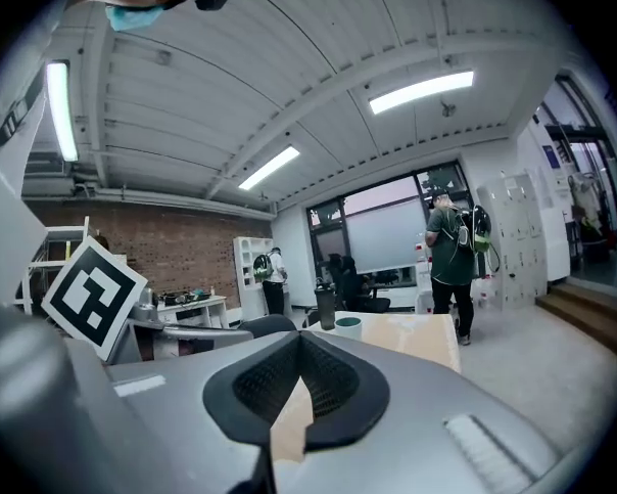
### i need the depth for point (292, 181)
It's 3.22 m away.

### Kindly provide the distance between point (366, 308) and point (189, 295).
About 2.65 m, straight-line.

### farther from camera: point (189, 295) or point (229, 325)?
Point (229, 325) is the more distant one.

